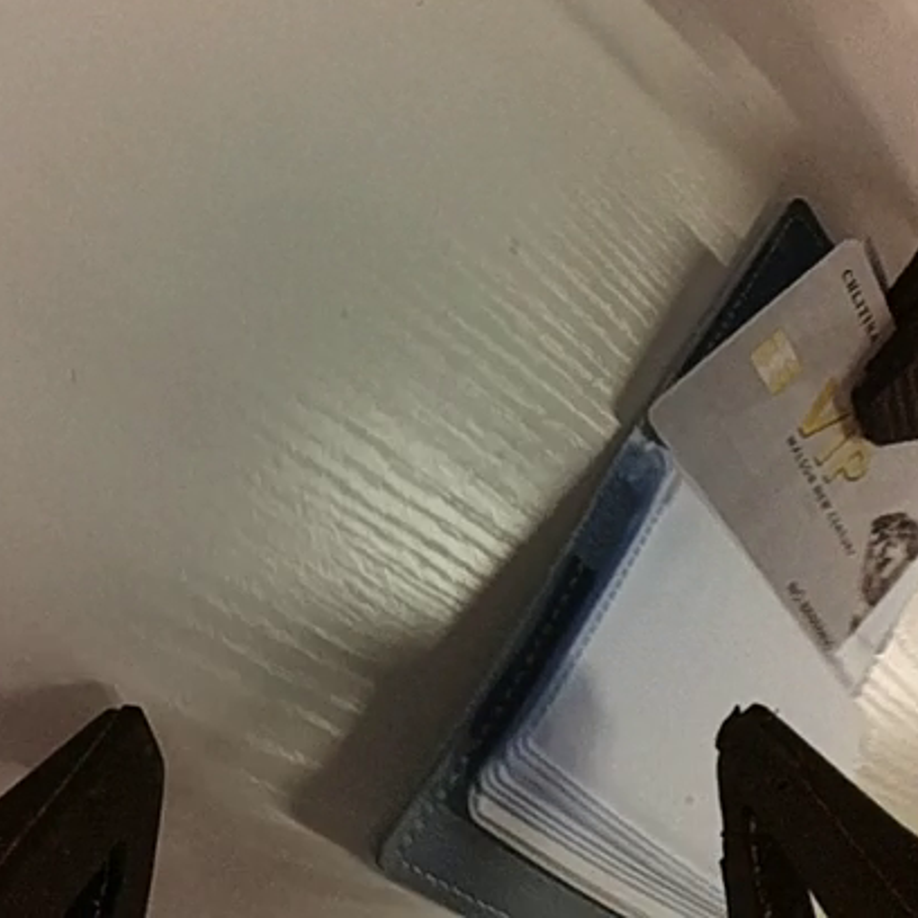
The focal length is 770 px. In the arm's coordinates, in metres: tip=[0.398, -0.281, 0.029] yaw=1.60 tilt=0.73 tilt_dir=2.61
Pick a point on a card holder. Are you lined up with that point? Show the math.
Card holder: at (435, 851)
Going straight down, the gripper lands at: (373, 718)
Gap right in the image ≈ 0.011 m
Gap up in the image ≈ -0.027 m
Image right, in the arm's axes = (cos(yaw), sin(yaw)) = (cos(1.60), sin(1.60)) = (-0.029, 1.000)
Image up, in the arm's axes = (-sin(yaw), cos(yaw)) = (-1.000, -0.029)
Move = gap right * image right + gap up * image up = 0.011 * (-0.029, 1.000) + (-0.027) * (-1.000, -0.029) = (0.027, 0.012) m
Goal = tip + move = (0.398, -0.281) + (0.027, 0.012) = (0.425, -0.269) m
Distance to move = sqrt(0.027^2 + 0.012^2) = 0.030 m
Lined up (within 0.02 m)? 0.030 >= 0.02, so no
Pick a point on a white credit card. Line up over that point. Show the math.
White credit card: at (833, 514)
Going straight down, the gripper lands at: (373, 718)
Gap right in the image ≈ 0.097 m
Gap up in the image ≈ 0.030 m
Image right, in the arm's axes = (cos(yaw), sin(yaw)) = (cos(1.60), sin(1.60)) = (-0.029, 1.000)
Image up, in the arm's axes = (-sin(yaw), cos(yaw)) = (-1.000, -0.029)
Move = gap right * image right + gap up * image up = 0.097 * (-0.029, 1.000) + 0.030 * (-1.000, -0.029) = (-0.033, 0.096) m
Goal = tip + move = (0.398, -0.281) + (-0.033, 0.096) = (0.365, -0.185) m
Distance to move = sqrt((-0.033)^2 + 0.096^2) = 0.102 m
Lined up before moving (within 0.02 m)? 0.102 >= 0.02, so no
